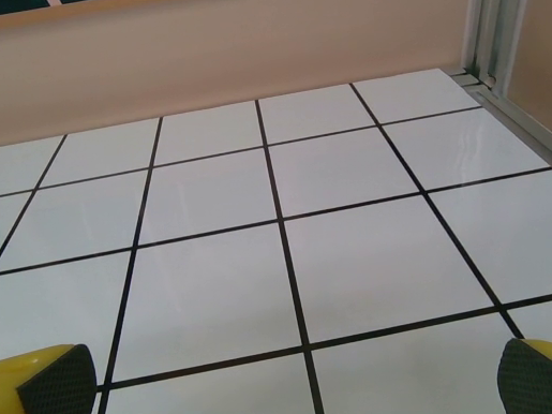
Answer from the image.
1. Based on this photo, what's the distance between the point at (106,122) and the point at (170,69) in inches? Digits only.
4
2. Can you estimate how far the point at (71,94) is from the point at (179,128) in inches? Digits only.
5
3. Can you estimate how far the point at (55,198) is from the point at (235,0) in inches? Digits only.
10
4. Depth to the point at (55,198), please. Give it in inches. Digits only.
14
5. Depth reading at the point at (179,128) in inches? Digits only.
16
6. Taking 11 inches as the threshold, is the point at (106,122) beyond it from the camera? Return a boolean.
True
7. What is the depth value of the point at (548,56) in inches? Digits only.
15
